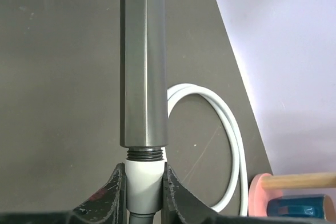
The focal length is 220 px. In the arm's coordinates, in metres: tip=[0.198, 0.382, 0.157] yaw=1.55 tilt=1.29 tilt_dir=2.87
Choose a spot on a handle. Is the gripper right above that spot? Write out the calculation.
Handle: pixel (143, 75)
Spot straight below the gripper: (64, 186)
Error right in the picture: about -0.034 m (as if seen from straight overhead; perspective puts the point's pixel right of the landing spot)
Error up in the picture: about 0.040 m
Picture right, in the arm's axes = (cos(yaw), sin(yaw)) = (cos(1.55), sin(1.55)) = (0.021, 1.000)
Picture up, in the arm's axes = (-sin(yaw), cos(yaw)) = (-1.000, 0.021)
Move = error right * picture right + error up * picture up = -0.034 * (0.021, 1.000) + 0.040 * (-1.000, 0.021) = (-0.041, -0.033) m
New position = tip + move = (0.198, 0.382) + (-0.041, -0.033) = (0.157, 0.349) m
Length of the move = sqrt((-0.041)^2 + (-0.033)^2) = 0.053 m
Lined up (within 0.02 m)? 0.053 >= 0.02, so no
